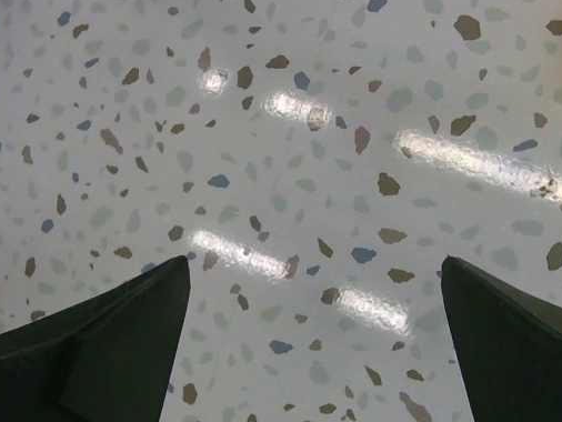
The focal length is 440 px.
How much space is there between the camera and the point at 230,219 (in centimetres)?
37.1

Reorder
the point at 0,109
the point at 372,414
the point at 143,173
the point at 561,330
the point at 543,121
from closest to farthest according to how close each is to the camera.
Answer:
the point at 561,330
the point at 543,121
the point at 372,414
the point at 143,173
the point at 0,109

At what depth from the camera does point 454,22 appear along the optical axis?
309mm

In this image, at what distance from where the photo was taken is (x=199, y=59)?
1.249ft

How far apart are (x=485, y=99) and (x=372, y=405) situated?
0.246 metres

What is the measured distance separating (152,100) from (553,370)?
0.382 meters

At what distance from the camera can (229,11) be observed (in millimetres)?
371

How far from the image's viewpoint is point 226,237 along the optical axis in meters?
0.373

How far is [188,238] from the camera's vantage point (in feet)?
1.265

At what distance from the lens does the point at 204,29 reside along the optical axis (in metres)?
0.379

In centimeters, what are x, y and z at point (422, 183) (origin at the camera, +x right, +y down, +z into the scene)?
(10.6, -2.0, 31.8)

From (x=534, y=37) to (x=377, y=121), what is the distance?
124 millimetres

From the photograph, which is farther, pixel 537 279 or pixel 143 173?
pixel 143 173

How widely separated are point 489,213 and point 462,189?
0.026m

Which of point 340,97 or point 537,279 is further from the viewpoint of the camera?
point 340,97

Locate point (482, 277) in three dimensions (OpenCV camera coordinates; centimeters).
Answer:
(5.6, 1.8, 11.6)

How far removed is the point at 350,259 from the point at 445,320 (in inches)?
3.31

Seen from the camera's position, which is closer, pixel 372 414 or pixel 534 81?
pixel 534 81

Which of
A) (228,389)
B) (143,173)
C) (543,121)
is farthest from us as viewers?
(143,173)

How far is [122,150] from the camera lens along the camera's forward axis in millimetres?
407

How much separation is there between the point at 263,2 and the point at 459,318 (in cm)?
31.6

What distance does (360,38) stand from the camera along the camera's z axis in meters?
0.333

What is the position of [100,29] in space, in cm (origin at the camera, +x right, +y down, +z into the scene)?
(-16.5, -16.7, 41.5)
